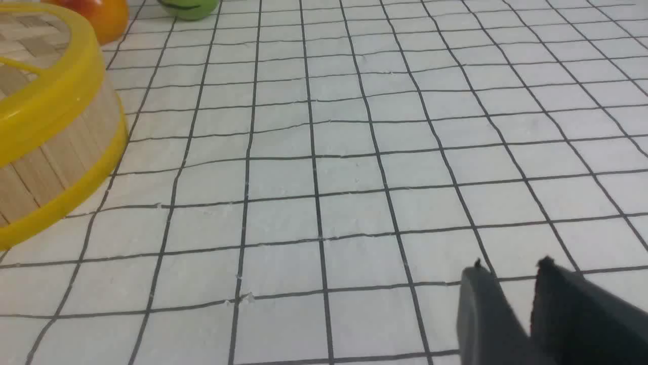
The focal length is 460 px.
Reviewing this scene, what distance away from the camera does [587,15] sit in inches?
20.83

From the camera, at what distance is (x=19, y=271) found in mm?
284

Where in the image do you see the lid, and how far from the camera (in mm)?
[45, 109], 280 mm

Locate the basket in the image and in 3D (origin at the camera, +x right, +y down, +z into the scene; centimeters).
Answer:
(55,156), at (-17.3, -1.9, 29.6)

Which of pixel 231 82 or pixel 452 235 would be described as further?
pixel 231 82

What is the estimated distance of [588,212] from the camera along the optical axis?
307mm

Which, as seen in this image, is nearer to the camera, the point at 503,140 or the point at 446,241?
the point at 446,241

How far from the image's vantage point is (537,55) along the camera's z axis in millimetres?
468

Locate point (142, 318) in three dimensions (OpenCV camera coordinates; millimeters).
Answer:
(-103, 74, 259)

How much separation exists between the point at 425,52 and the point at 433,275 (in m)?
0.28

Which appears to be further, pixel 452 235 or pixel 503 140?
pixel 503 140

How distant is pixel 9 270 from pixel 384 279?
0.23 meters

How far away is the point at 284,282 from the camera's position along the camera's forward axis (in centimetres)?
27.3

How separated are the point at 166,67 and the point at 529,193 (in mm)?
362

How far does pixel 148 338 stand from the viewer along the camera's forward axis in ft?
0.82

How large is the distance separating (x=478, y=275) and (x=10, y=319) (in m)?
0.27

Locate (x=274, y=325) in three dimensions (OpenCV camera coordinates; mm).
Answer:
(-28, 77, 253)

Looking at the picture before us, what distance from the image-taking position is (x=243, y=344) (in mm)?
245

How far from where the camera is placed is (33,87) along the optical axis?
11.04 inches
